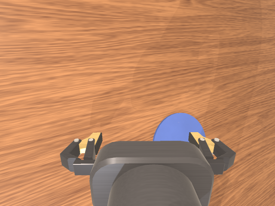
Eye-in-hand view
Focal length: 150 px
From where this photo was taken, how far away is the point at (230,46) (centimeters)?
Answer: The depth is 30.9 centimeters.
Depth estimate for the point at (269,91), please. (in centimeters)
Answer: Close to 34.8 centimeters.
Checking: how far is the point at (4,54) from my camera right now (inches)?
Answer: 6.4 inches or so.
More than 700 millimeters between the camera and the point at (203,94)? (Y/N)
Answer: N
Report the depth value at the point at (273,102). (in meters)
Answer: Looks like 0.352 meters.
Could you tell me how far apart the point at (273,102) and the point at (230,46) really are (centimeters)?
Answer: That's roughly 17.8 centimeters.
